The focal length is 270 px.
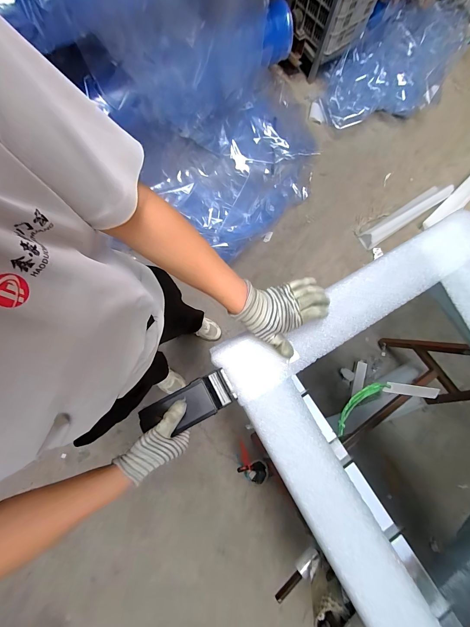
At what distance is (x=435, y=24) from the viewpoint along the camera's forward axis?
1.605 metres

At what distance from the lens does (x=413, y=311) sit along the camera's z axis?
1312mm

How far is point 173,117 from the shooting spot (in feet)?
4.540

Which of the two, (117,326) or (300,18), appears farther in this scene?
(300,18)

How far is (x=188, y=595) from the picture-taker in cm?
110.7

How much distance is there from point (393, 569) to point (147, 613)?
47.96 inches

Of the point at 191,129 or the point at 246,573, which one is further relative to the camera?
the point at 191,129

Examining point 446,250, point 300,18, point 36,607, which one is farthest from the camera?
point 300,18

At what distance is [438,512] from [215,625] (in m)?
1.073

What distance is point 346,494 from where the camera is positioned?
0.429 m

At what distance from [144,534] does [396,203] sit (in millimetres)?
2145

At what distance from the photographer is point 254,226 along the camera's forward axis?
143.8 cm

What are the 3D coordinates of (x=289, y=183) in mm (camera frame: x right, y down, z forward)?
(306, -724, 1547)

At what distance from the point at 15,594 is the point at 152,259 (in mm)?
1704

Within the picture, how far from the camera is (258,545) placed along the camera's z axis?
1153 mm

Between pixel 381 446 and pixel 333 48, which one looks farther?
pixel 333 48

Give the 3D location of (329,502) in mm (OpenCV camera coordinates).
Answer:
(147, 295, 418)

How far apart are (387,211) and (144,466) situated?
1.765 metres

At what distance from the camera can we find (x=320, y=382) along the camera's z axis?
1.385m

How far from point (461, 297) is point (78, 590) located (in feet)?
5.698

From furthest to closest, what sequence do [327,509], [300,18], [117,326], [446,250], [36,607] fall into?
[300,18], [36,607], [446,250], [327,509], [117,326]

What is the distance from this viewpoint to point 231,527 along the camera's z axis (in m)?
1.187

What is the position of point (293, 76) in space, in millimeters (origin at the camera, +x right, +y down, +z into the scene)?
(368, -1485, 1753)
